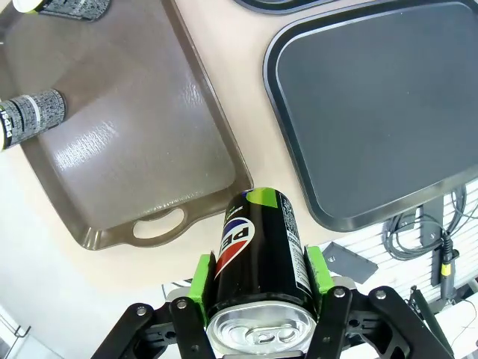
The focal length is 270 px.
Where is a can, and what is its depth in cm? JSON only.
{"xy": [261, 313], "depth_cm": 9.9}
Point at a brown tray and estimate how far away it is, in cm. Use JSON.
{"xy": [145, 149], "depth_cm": 31.3}
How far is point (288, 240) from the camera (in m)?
0.137
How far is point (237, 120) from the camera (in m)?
0.297
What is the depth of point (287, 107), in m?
0.285
